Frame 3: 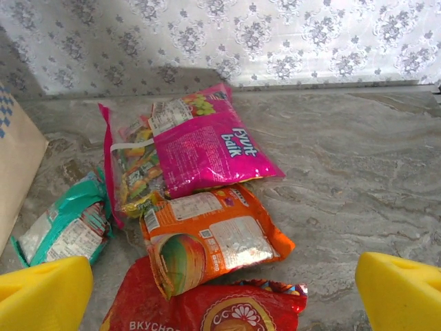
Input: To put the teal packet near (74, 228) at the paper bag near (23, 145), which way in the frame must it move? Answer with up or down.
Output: Up
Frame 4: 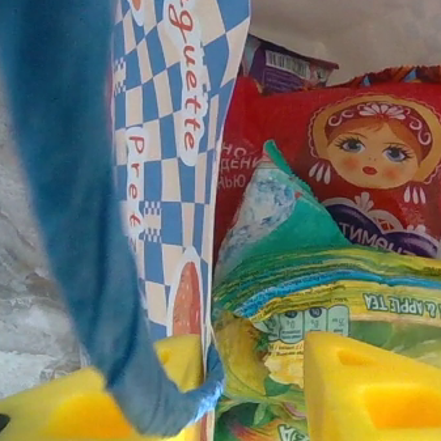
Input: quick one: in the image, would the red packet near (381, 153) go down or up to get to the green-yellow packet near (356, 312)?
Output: Down
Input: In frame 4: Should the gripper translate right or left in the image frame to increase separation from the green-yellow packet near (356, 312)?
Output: Left
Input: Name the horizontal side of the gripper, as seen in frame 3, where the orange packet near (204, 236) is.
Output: Left
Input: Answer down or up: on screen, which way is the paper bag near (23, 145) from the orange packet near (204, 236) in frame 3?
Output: Up
